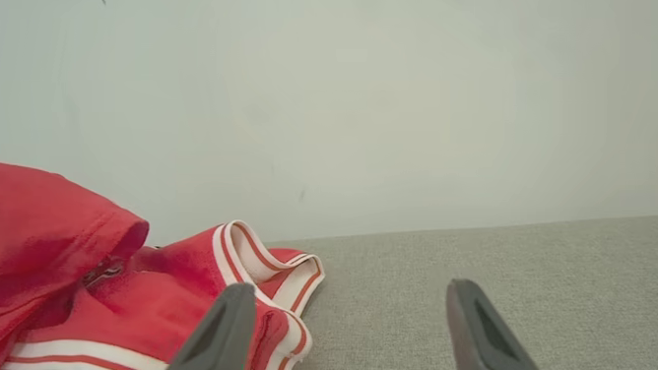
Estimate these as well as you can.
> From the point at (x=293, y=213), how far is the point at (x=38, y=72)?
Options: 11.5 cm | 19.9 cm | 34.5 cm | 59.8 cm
34.5 cm
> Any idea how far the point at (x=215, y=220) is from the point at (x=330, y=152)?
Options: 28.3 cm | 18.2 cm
18.2 cm
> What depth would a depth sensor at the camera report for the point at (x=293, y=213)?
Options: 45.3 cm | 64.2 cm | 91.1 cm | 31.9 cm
64.2 cm
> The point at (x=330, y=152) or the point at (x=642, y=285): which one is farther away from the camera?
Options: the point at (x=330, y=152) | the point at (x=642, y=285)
the point at (x=330, y=152)
